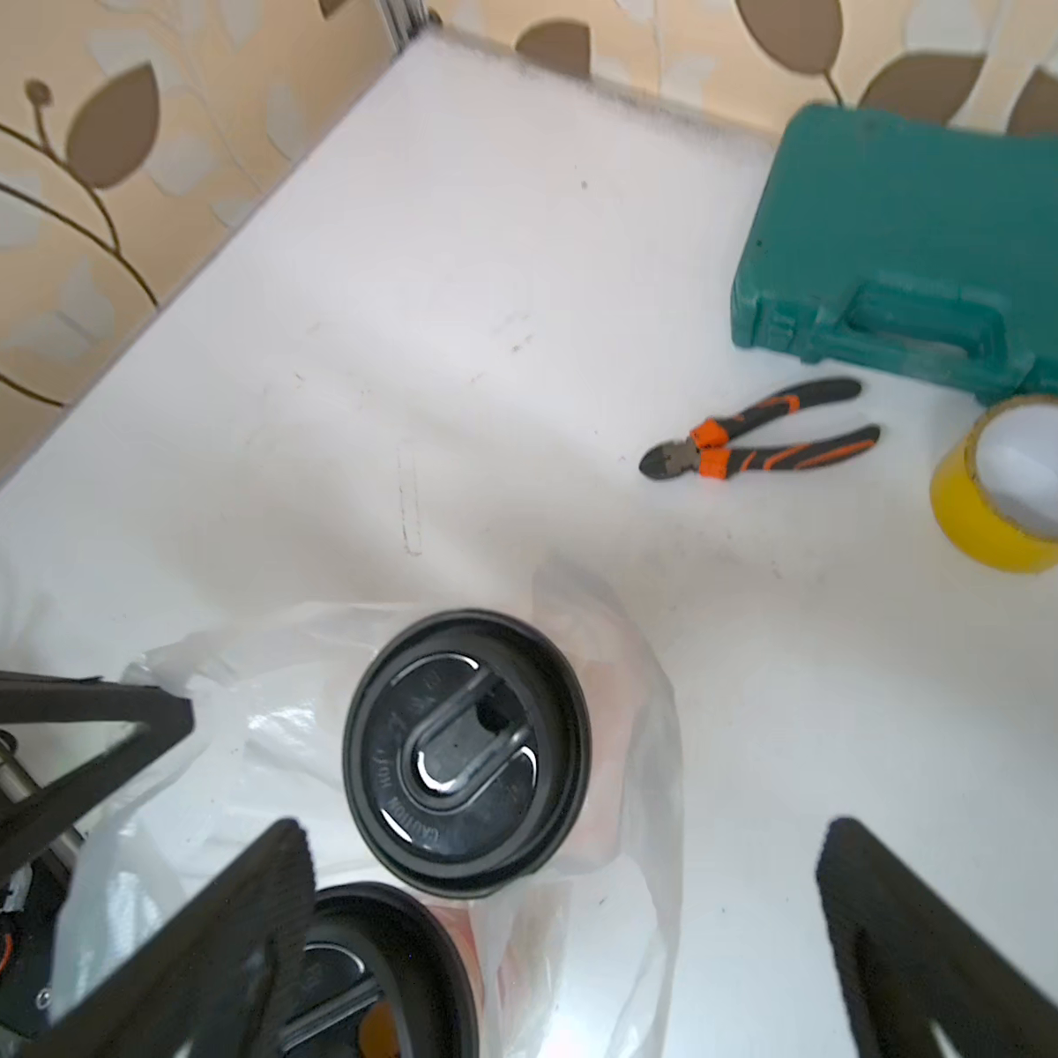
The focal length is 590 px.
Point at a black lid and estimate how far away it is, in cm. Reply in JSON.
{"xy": [466, 725], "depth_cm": 20.6}
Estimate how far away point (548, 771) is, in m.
0.194
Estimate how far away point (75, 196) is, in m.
0.518
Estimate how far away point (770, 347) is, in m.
0.429
